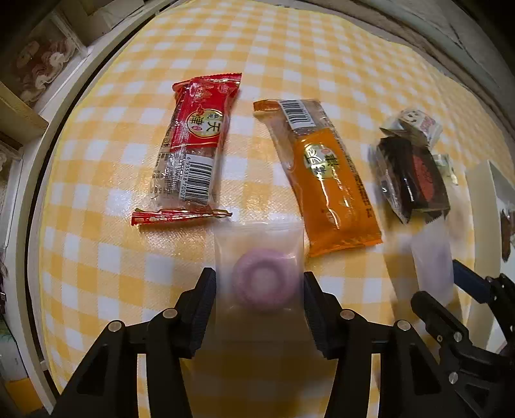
breadth of the purple donut @ [265, 276]: 3.8 centimeters
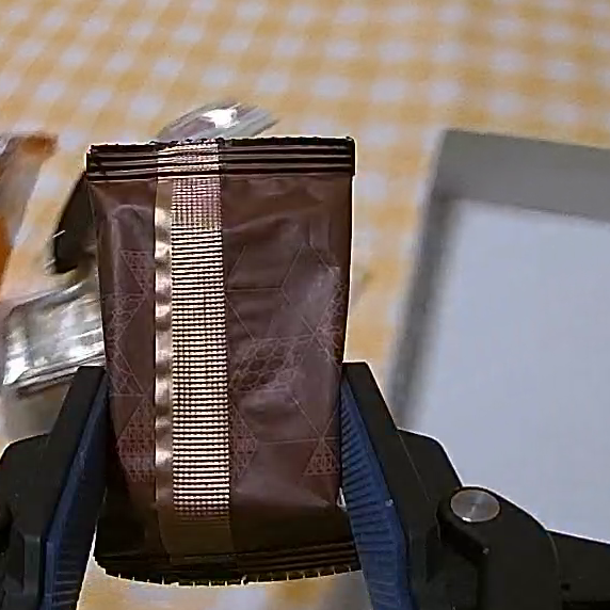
breadth of the brown snack packet @ [222, 242]: 3.8 centimeters
